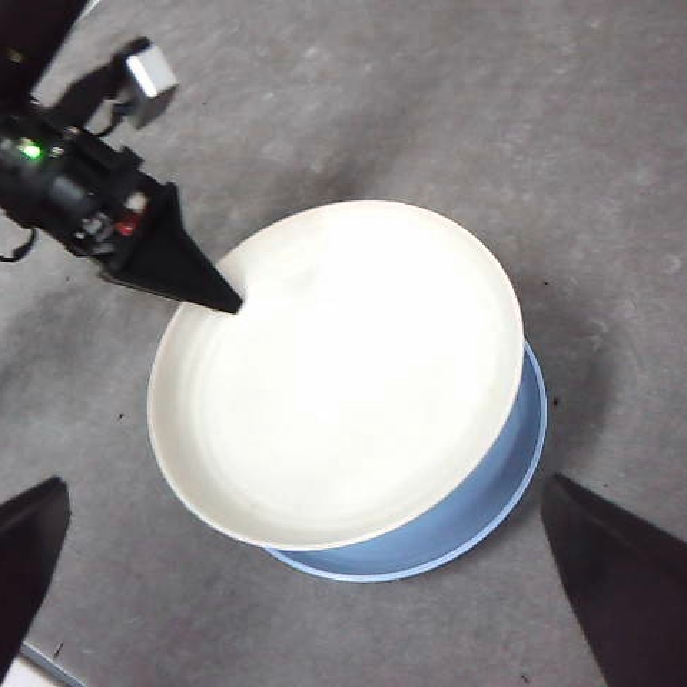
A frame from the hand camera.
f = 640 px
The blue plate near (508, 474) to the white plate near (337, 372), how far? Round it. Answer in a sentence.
The estimated distance from the white plate near (337, 372) to the blue plate near (508, 474) is 0.11 meters.
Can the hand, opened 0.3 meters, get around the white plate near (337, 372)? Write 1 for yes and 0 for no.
1
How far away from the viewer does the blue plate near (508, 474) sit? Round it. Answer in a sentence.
The camera sees the blue plate near (508, 474) at a depth of 0.34 meters.
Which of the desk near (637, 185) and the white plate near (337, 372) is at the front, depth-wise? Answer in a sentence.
Between the desk and the white plate near (337, 372), the one that comes first in depth is the white plate.
